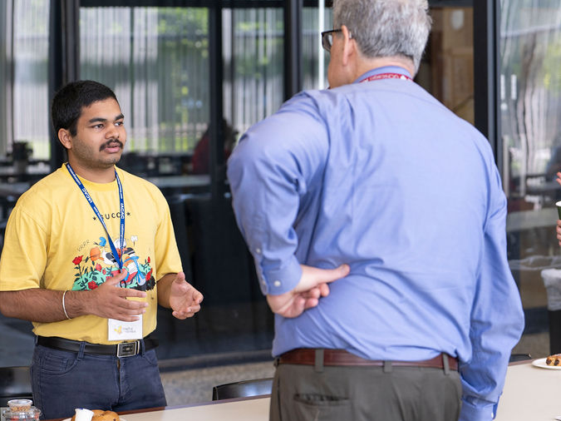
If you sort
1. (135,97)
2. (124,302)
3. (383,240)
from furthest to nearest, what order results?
(135,97)
(124,302)
(383,240)

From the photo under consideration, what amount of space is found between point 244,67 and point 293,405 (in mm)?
5213

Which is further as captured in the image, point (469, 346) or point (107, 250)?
point (107, 250)

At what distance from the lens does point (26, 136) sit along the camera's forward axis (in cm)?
674

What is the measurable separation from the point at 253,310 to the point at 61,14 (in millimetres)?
2410

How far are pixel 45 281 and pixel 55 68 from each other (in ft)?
11.7

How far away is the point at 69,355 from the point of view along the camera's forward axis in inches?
128

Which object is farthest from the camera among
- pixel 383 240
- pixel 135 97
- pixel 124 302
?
pixel 135 97

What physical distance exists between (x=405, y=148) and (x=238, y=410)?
4.69 feet

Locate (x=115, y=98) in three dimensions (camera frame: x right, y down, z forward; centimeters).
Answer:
(-58, -39, 353)

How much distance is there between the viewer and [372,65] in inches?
83.3

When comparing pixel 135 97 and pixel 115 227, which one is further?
pixel 135 97

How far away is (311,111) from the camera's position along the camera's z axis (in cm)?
200

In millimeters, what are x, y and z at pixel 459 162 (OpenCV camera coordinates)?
(372, -100, 2116)

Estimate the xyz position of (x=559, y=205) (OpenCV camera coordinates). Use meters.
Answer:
(1.08, -0.02, 3.95)

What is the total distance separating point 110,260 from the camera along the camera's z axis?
10.9 ft

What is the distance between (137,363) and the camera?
131 inches

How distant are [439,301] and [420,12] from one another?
602mm

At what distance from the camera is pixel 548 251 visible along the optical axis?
21.9 feet

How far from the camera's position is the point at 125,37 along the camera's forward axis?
673cm

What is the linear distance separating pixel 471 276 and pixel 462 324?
10cm

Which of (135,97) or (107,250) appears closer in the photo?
(107,250)

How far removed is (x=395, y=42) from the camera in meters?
2.10
